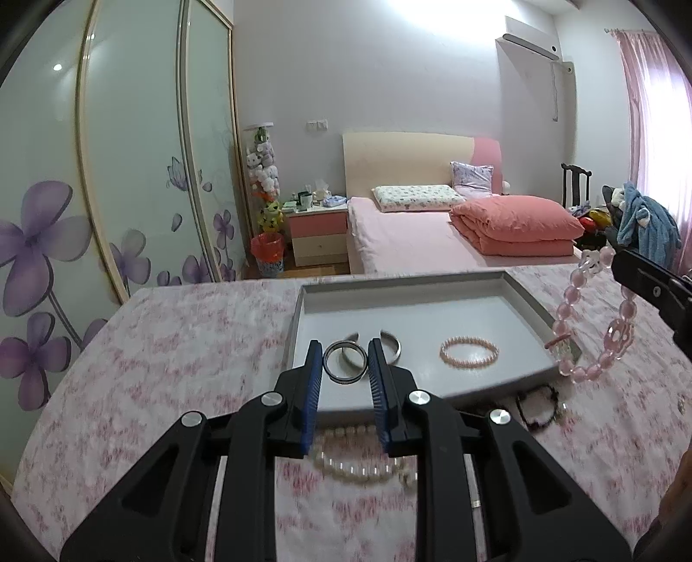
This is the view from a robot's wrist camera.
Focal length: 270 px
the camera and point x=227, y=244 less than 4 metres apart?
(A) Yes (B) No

(A) Yes

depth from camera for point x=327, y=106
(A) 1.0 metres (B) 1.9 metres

(B) 1.9 metres

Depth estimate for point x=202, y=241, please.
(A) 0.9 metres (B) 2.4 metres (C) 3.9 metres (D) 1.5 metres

(D) 1.5 metres

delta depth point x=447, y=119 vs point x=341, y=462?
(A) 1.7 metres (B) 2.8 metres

(A) 1.7 metres

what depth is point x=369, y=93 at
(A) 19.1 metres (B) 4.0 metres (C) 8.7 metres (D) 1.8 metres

(D) 1.8 metres

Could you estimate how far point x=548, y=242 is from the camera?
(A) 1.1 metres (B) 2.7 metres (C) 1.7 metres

(A) 1.1 metres

